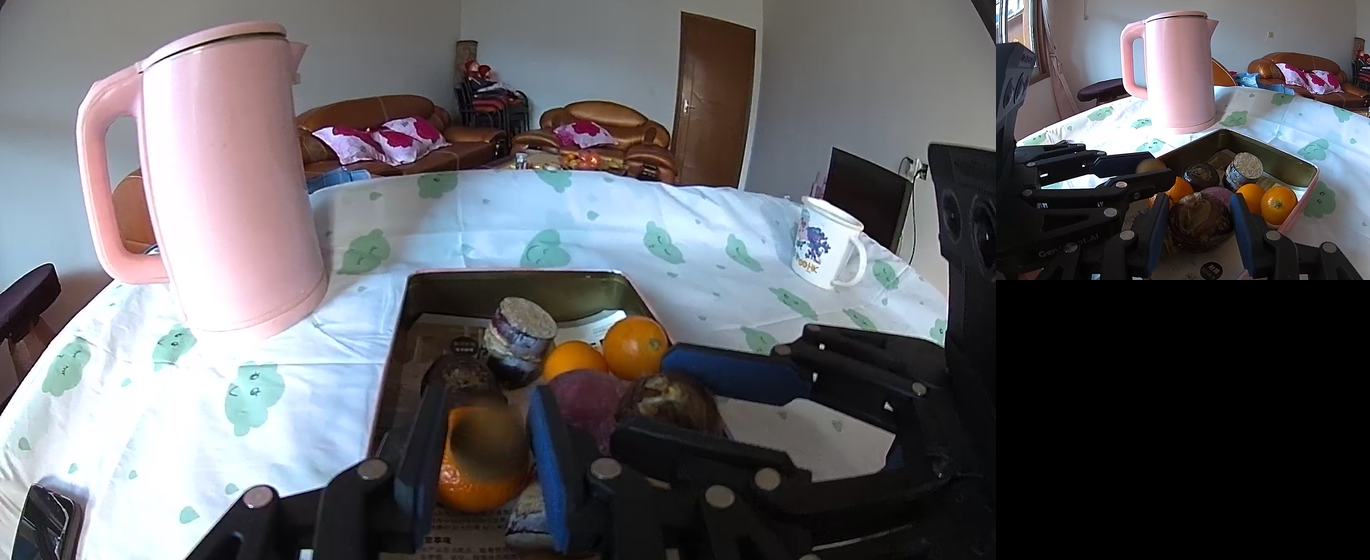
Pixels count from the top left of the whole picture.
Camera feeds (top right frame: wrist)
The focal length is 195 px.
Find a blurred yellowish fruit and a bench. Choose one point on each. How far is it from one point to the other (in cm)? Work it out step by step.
Blurred yellowish fruit: pixel (1150, 166), depth ~ 15.1 cm
Bench: pixel (1354, 158), depth ~ 25.7 cm
Offset in the image plane ~ 30.9 cm
Depth offset = 25.7 - 15.1 = 10.6 cm
Straight-line distance = sqrt(offset in the image plane**2 + depth offset**2) = sqrt(30.9**2 + 10.6**2) = 32.7 cm
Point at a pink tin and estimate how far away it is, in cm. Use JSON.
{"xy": [1306, 164], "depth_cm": 19.7}
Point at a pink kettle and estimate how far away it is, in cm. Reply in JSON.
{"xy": [1178, 70], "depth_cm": 31.7}
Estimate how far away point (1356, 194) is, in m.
0.197
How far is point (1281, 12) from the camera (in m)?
2.223
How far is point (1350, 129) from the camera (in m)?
0.278
